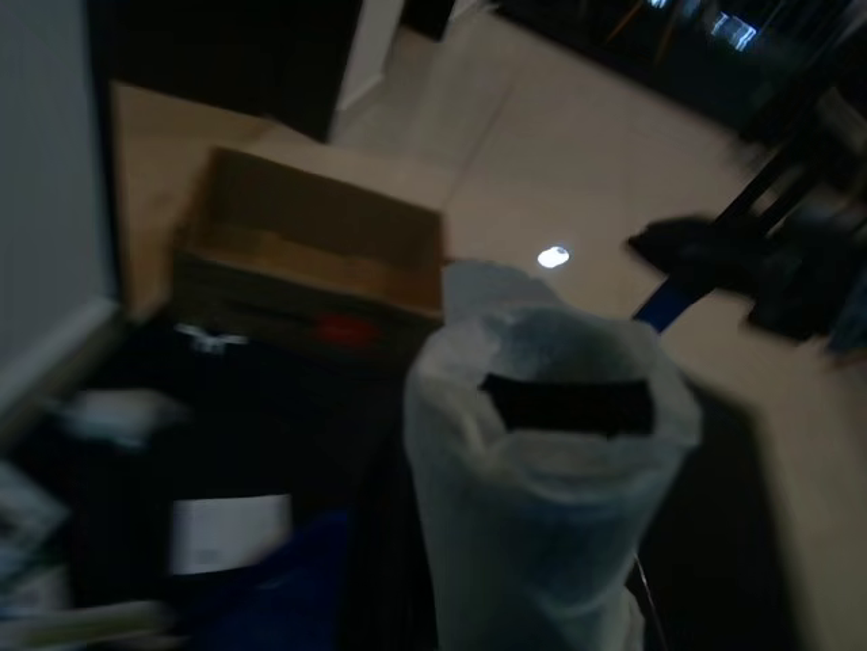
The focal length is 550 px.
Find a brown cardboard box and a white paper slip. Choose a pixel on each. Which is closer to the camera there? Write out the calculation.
Brown cardboard box: pixel (308, 263), depth ≈ 110.7 cm
White paper slip: pixel (221, 535), depth ≈ 70.2 cm
Comparison: 70.2 < 110.7
Closer: white paper slip
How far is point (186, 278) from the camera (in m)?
0.805
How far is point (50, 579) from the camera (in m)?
0.604
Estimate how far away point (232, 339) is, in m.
0.907
